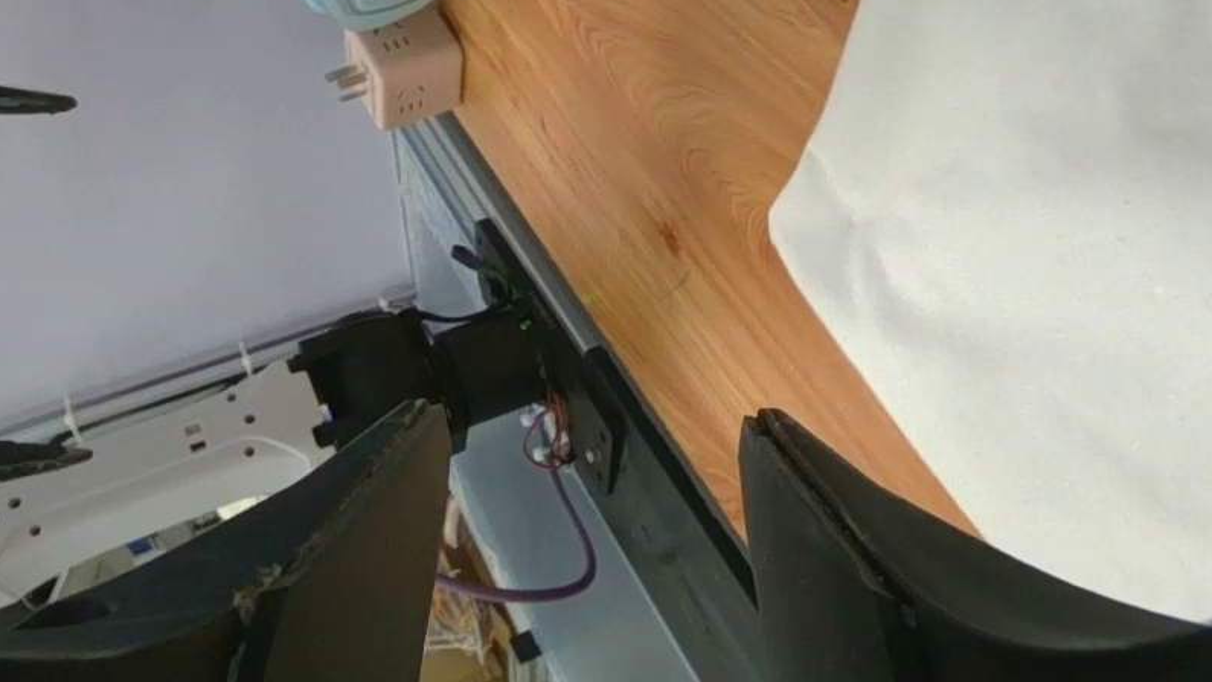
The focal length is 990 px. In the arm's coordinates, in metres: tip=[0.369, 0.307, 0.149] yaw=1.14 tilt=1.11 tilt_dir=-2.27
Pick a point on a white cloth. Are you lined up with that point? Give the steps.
White cloth: pixel (1177, 226)
Going straight down, the gripper lands at: (1193, 195)
Offset right in the image ≈ -0.001 m
Offset up in the image ≈ -0.007 m
Image right, in the arm's axes = (cos(yaw), sin(yaw)) = (cos(1.14), sin(1.14)) = (0.418, 0.909)
Image up, in the arm's axes = (-sin(yaw), cos(yaw)) = (-0.909, 0.418)
Move = offset right × image right + offset up × image up = -0.001 × (0.418, 0.909) + (-0.007) × (-0.909, 0.418) = (0.006, -0.004) m
New position = tip + move = (0.369, 0.307) + (0.006, -0.004) = (0.375, 0.303) m
Length of the move = √(0.006² + (-0.004)²) = 0.007 m
Lined up (within 0.02 m)? 0.007 < 0.02, so yes
